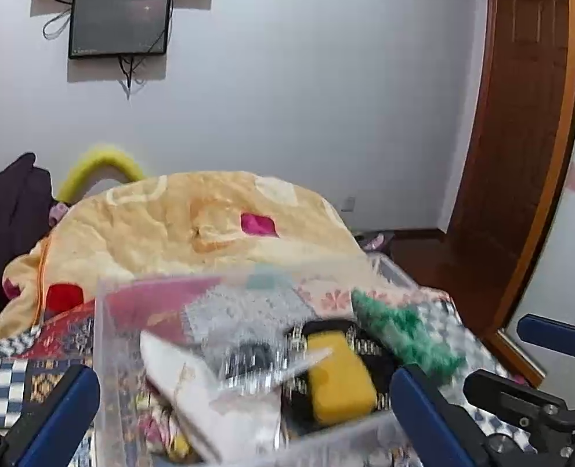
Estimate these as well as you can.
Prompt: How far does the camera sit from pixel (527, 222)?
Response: 6ft

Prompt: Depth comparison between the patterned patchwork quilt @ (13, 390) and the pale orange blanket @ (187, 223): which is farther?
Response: the pale orange blanket

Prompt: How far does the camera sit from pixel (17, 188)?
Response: 2ft

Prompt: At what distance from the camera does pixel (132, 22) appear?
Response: 4ft

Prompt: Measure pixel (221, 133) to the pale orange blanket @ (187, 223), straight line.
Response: 3ft

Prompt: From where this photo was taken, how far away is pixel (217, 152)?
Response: 5ft

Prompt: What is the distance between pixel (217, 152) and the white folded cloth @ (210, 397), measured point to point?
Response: 5ft

